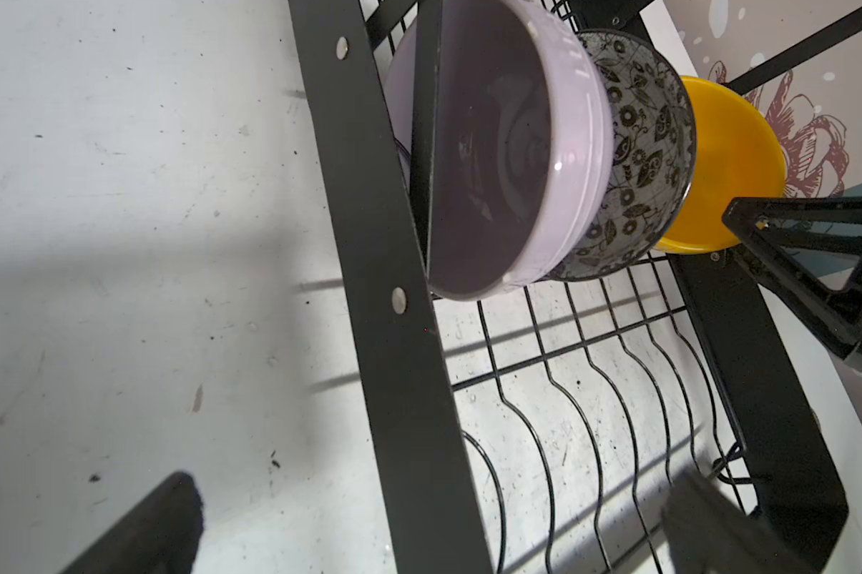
Question: If the yellow bowl at <741, 162> slid sideways at a constant speed, which way, left or right, would get it out of the photo sooner?
Answer: right

Question: Going by the picture, should the yellow bowl at <741, 162> be shifted right or left to make it less off-centre?
Answer: left

